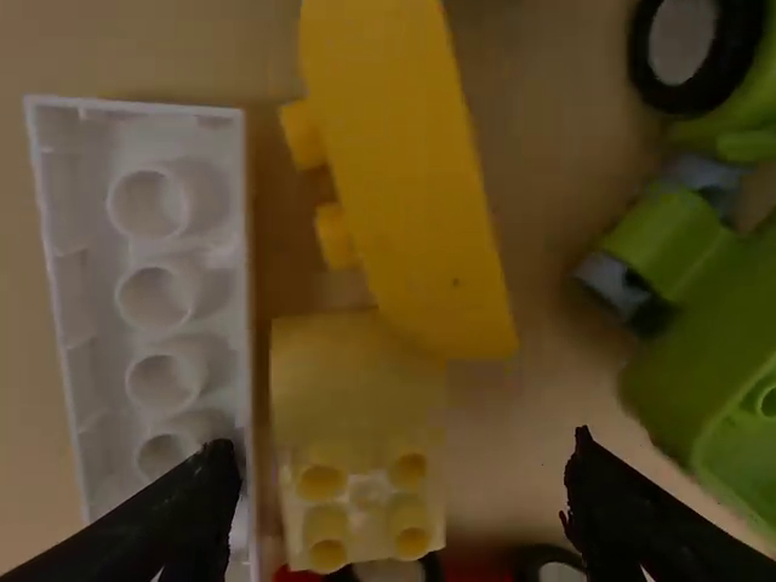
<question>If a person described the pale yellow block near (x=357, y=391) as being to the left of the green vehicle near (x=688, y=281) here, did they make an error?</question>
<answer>no</answer>
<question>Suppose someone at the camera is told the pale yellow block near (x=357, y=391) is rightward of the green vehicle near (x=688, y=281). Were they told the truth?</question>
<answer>no</answer>
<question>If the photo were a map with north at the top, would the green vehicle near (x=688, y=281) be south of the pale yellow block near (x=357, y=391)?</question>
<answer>no</answer>
